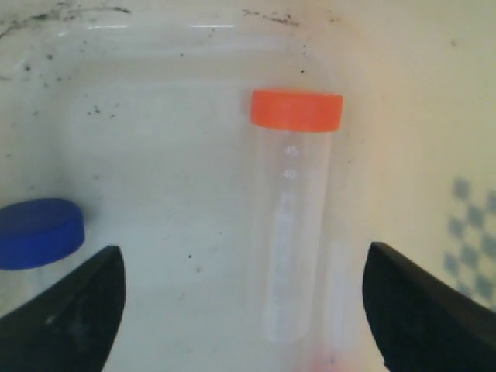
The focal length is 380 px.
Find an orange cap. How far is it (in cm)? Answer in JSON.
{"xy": [277, 108], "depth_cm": 14.6}
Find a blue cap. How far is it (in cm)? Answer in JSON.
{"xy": [42, 230], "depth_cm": 13.5}
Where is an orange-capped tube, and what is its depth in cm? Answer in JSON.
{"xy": [295, 122], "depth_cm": 14.7}
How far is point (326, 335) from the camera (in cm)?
18.9
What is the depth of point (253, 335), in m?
0.186
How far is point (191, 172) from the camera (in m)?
0.162
